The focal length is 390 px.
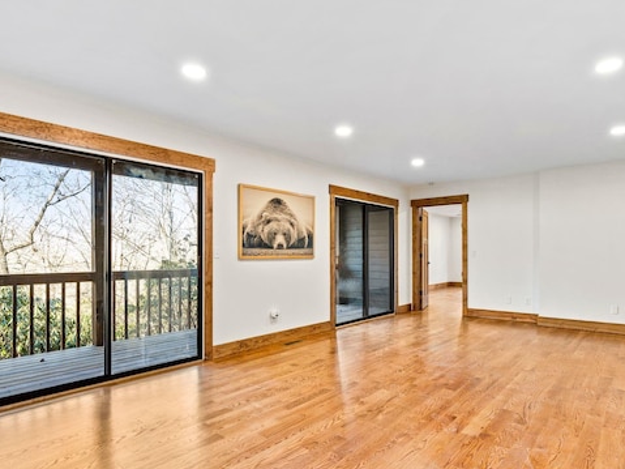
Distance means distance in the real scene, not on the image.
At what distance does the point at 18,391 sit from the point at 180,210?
1.96m

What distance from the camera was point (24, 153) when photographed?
323 centimetres

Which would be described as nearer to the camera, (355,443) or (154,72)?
(355,443)

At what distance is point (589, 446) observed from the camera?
2121 millimetres

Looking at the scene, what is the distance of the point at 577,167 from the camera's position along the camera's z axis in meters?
5.50

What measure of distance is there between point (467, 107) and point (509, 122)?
25.4 inches

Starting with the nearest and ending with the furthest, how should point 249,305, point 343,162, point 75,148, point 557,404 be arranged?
point 557,404 → point 75,148 → point 249,305 → point 343,162

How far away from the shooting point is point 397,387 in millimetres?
3193

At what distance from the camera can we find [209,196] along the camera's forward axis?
4.29 meters

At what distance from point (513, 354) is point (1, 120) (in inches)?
198

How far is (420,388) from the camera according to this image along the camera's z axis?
3144 mm

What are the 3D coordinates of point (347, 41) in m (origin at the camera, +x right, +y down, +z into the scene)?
(0.22, -1.17, 2.42)

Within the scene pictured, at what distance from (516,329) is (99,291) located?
5226 millimetres

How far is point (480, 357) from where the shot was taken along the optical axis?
159 inches

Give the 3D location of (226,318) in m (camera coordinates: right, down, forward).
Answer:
(-0.93, 0.93, 4.40)

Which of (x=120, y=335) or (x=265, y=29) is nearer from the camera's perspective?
(x=265, y=29)

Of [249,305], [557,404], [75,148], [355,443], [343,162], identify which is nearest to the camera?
[355,443]

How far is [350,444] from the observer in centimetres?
227

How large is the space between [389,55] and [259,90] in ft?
3.69

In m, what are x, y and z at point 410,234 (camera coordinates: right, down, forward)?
(1.90, 0.01, 7.46)

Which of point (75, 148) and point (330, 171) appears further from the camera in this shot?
point (330, 171)

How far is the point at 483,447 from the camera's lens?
2164mm

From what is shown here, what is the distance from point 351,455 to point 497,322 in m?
4.82
